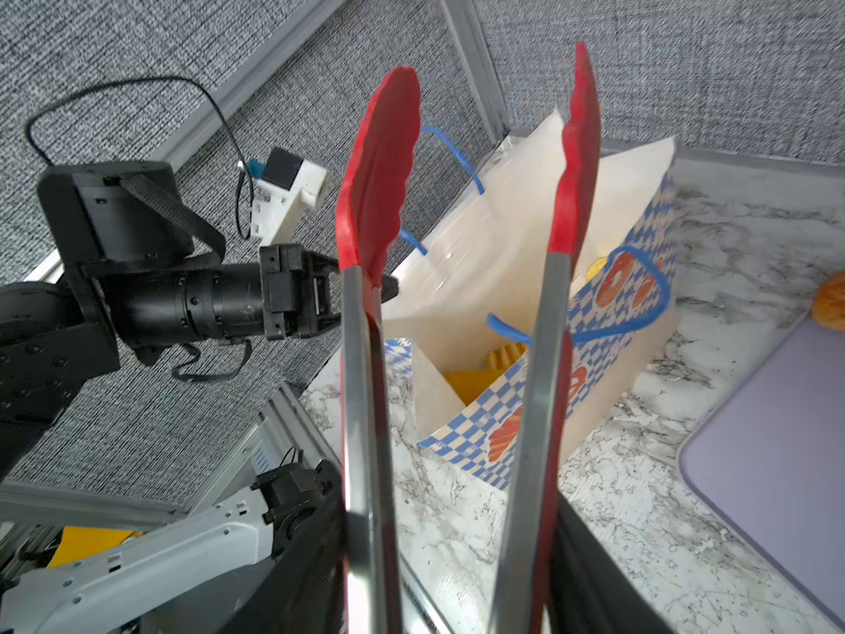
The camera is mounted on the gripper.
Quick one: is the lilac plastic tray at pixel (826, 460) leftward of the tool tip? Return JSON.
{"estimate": false}
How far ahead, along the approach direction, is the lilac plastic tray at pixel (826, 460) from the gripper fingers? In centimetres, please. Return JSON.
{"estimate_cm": 18.3}
